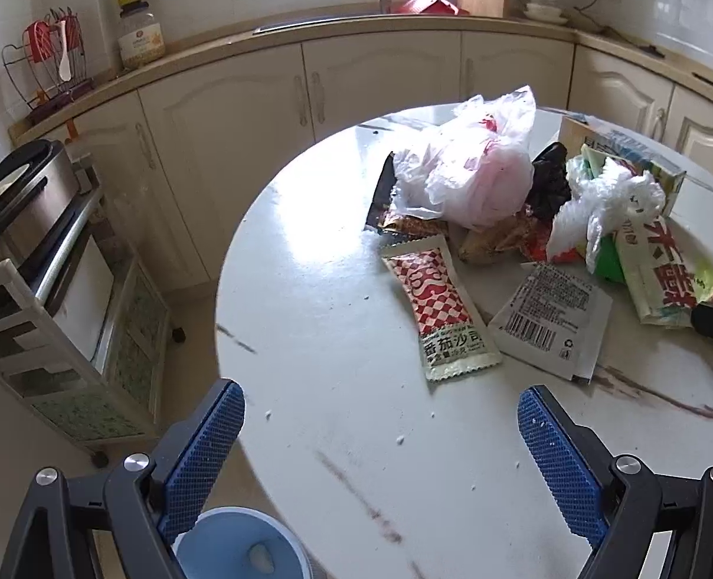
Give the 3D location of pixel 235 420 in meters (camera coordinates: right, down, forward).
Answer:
(-0.037, 0.040, 0.105)

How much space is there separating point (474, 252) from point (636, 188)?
12.5cm

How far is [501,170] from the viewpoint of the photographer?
0.667ft

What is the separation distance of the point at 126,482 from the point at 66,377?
85.3 centimetres

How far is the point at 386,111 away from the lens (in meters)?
0.87

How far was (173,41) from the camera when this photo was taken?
0.98 metres

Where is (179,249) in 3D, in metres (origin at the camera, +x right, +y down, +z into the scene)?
(-0.537, -0.117, 1.043)

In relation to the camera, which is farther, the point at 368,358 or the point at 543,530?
the point at 368,358

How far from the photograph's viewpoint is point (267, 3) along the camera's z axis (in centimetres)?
99.2

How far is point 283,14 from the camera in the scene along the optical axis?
103.2 centimetres

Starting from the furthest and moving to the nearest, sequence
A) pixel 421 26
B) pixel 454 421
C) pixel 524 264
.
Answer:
pixel 421 26 > pixel 524 264 > pixel 454 421

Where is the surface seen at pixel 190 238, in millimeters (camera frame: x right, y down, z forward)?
(-490, -147, 1025)

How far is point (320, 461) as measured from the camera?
166mm

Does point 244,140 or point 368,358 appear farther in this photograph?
point 244,140

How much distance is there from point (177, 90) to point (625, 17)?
5.560ft

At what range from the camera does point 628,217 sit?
0.671 ft

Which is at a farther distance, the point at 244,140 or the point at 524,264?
the point at 244,140

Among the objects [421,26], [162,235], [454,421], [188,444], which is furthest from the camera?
[162,235]

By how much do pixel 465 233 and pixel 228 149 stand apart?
790 mm

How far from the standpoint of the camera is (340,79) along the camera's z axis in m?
0.79

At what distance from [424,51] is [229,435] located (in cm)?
94.0

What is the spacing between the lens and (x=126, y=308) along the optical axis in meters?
0.88

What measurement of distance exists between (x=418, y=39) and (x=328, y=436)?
0.90 metres
